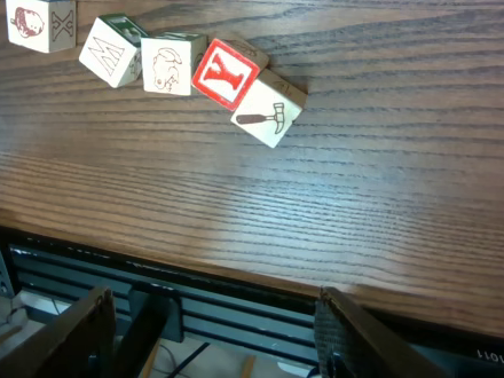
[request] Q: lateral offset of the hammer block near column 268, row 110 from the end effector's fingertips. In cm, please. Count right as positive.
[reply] 3.0
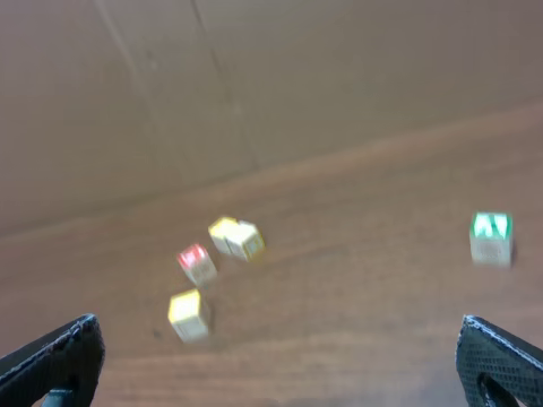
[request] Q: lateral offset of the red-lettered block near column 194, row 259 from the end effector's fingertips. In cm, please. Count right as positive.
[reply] -9.9
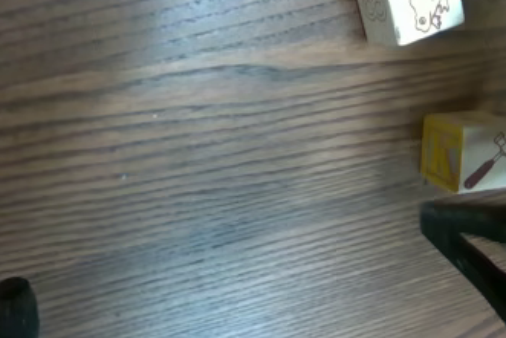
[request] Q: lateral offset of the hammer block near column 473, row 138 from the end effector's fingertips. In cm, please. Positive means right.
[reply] 7.7
